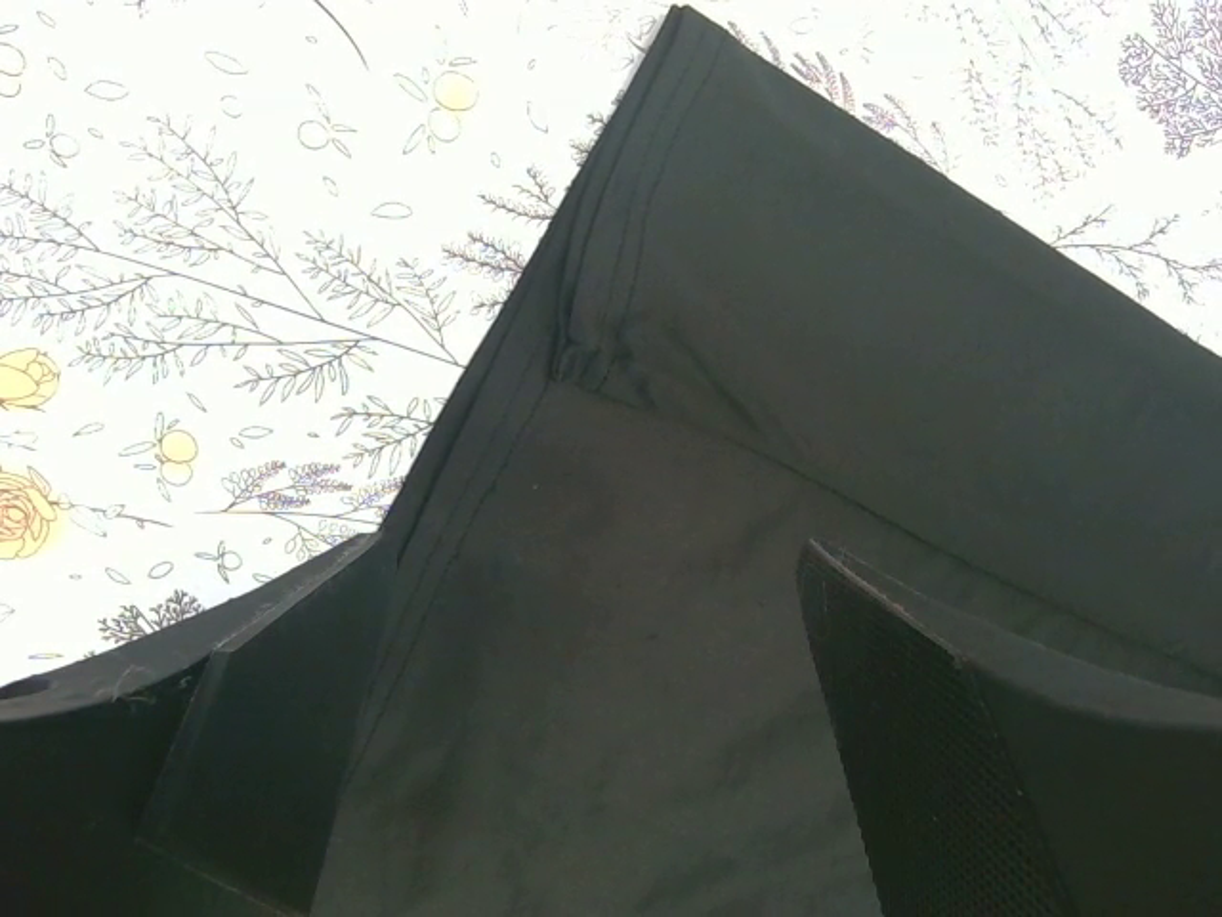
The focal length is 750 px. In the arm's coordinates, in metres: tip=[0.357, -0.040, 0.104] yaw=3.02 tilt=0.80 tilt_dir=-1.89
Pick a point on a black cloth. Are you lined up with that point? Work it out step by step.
Black cloth: at (766, 342)
Going straight down, the gripper lands at: (537, 495)
Gap right in the image: about 0.073 m
Gap up in the image: about 0.048 m
Image right, in the arm's axes = (cos(yaw), sin(yaw)) = (cos(3.02), sin(3.02)) = (-0.993, 0.121)
Image up, in the arm's axes = (-sin(yaw), cos(yaw)) = (-0.121, -0.993)
Move = gap right * image right + gap up * image up = 0.073 * (-0.993, 0.121) + 0.048 * (-0.121, -0.993) = (-0.078, -0.039) m
Target = tip + move = (0.357, -0.040) + (-0.078, -0.039) = (0.279, -0.079) m
Distance to move = sqrt((-0.078)^2 + (-0.039)^2) = 0.087 m
Lined up (within 0.02 m)? 0.087 >= 0.02, so no
